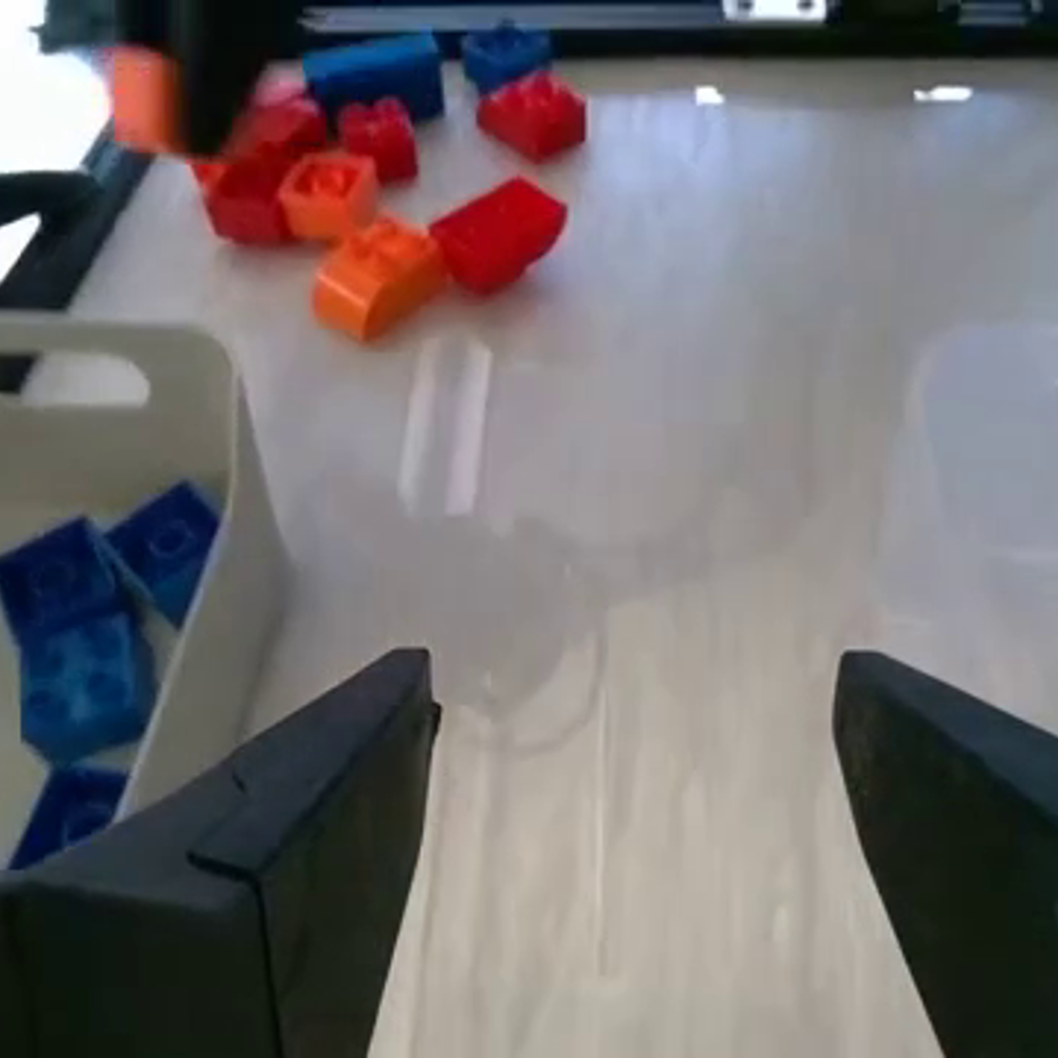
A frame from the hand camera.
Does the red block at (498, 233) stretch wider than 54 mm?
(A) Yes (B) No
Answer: B
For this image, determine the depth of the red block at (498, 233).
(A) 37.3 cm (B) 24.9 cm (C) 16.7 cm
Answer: A
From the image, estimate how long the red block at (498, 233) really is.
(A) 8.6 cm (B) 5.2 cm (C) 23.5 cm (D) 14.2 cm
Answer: B
